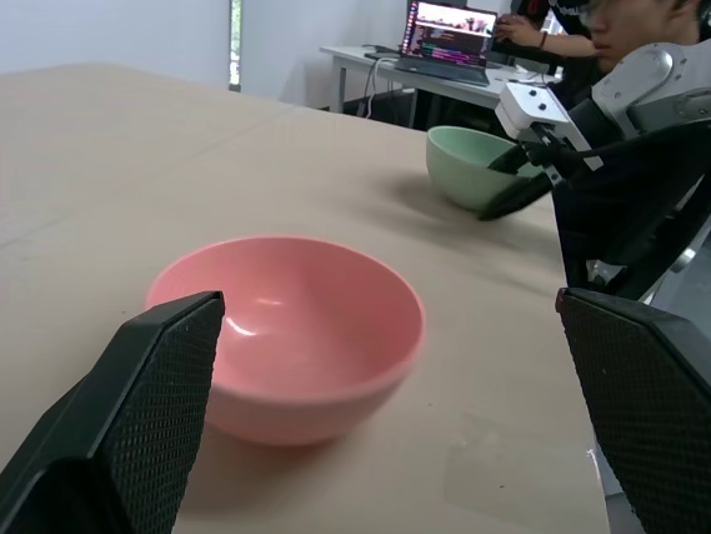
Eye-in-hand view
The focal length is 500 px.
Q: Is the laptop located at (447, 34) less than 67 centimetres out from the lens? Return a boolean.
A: false
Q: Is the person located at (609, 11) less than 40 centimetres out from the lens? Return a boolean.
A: false
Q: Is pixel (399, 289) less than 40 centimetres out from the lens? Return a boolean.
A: true
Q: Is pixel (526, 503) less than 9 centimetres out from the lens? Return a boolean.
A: false
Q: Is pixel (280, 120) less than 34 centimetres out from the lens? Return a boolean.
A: false
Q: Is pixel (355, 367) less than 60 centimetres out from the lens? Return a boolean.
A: true
